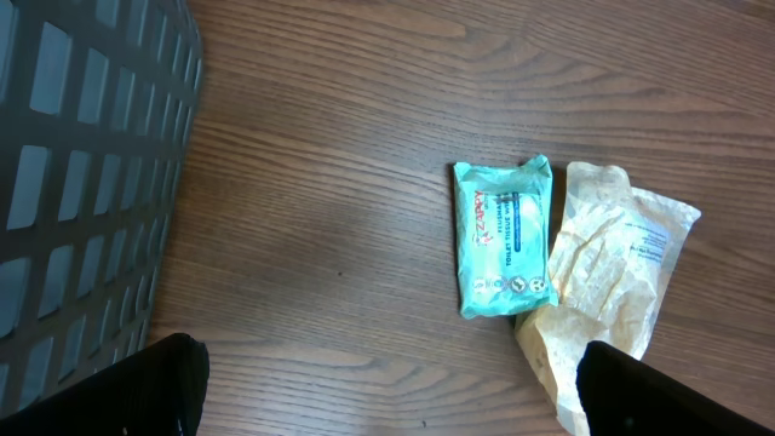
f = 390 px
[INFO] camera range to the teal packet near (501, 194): 306 mm
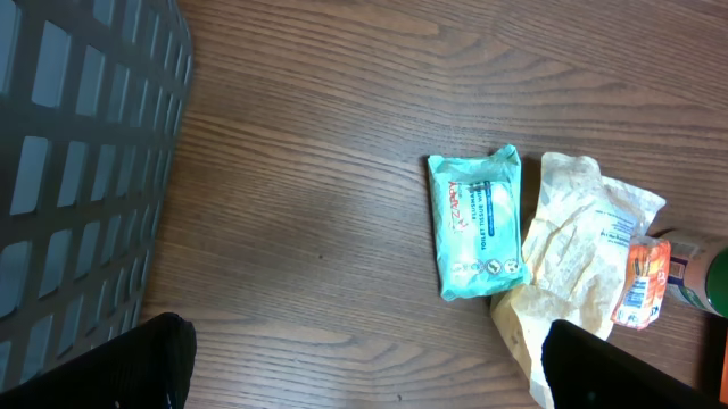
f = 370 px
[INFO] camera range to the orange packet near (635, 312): 312 mm
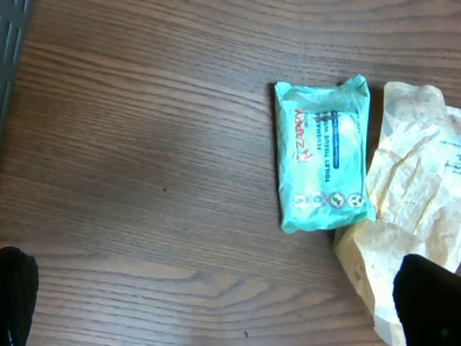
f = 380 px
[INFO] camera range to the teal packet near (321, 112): 306 mm
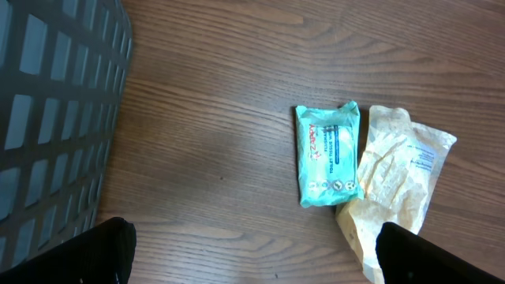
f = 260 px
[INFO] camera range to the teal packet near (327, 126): 306 mm
